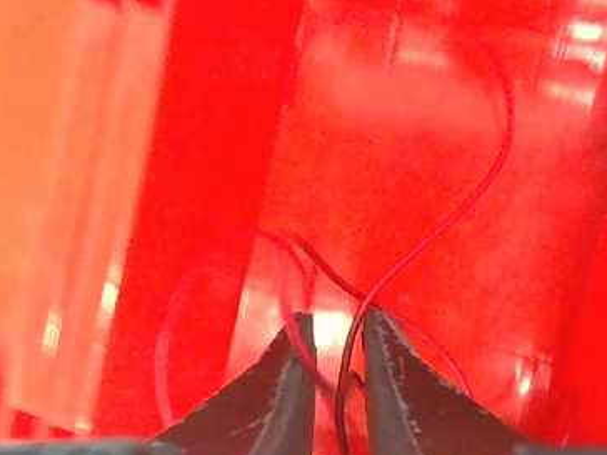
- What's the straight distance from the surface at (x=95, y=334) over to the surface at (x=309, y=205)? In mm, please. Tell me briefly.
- Roughly 77 mm in a straight line.
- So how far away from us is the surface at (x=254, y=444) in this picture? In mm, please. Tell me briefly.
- Maybe 78 mm.
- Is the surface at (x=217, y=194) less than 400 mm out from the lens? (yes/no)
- yes
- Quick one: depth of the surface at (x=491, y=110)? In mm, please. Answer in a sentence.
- It's about 171 mm away.
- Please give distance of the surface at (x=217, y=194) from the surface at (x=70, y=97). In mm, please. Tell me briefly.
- 43 mm
